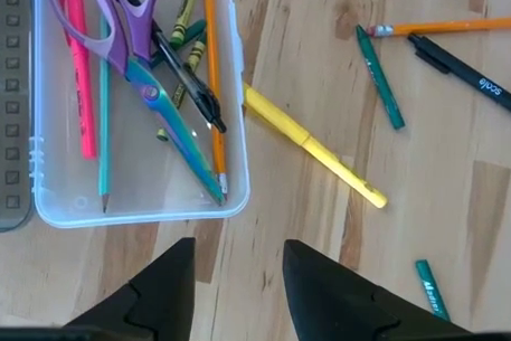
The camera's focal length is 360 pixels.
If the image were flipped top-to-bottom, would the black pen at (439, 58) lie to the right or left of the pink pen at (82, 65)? right
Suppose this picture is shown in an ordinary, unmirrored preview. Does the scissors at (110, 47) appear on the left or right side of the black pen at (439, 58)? left
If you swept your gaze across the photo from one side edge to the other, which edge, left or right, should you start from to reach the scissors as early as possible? left
